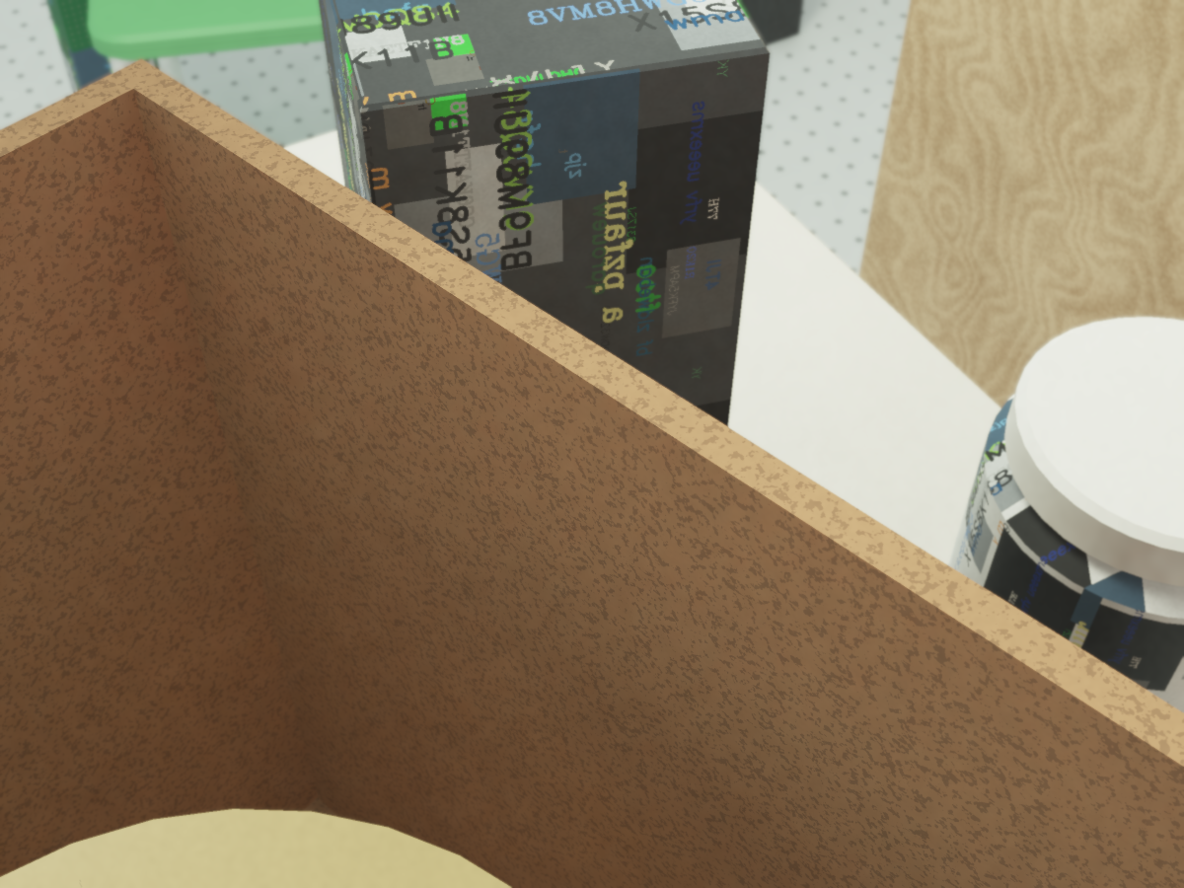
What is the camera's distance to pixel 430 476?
229 millimetres

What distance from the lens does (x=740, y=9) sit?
0.262m

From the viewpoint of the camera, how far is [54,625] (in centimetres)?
27.3

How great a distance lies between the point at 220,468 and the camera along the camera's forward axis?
28.6 cm

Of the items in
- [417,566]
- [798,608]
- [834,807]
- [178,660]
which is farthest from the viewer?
[178,660]

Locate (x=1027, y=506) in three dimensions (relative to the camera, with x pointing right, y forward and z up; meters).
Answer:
(0.099, 0.335, -0.014)

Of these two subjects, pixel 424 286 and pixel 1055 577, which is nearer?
pixel 424 286

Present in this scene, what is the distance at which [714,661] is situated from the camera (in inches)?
7.90

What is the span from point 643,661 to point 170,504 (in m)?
0.111

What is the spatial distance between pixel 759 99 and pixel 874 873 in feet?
0.439

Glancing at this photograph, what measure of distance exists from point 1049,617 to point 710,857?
134mm

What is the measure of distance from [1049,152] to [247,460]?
51.2 cm

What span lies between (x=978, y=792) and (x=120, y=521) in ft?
0.547

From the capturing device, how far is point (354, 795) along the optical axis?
36.0cm

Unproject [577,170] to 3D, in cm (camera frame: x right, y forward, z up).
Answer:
(-0.3, 26.2, 4.9)

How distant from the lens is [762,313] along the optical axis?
1.693 ft

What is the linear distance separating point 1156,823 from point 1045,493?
176 mm

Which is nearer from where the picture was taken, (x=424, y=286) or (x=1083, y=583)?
(x=424, y=286)

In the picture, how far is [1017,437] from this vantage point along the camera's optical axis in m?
0.333

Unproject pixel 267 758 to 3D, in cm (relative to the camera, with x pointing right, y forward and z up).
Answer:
(-7.8, 35.6, -7.6)

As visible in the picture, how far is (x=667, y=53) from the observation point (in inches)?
9.95

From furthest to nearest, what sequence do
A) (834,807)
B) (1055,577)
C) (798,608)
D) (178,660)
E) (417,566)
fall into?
(1055,577) > (178,660) > (417,566) > (834,807) > (798,608)
